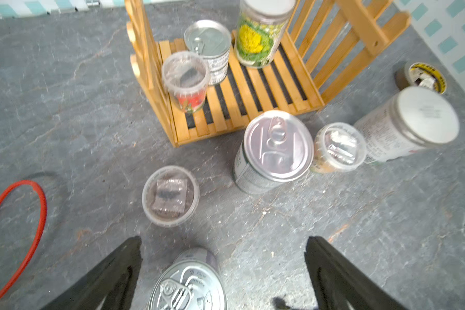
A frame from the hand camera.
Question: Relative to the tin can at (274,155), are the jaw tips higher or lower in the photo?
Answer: Lower

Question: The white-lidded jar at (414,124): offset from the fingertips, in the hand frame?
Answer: 255 mm to the right, then 13 mm up, then 156 mm forward

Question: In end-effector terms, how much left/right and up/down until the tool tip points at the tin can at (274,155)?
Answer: 56 mm to the right, then 1 mm up

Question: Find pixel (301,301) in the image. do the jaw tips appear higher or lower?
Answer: Higher

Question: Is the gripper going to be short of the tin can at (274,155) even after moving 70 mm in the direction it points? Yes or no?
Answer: Yes

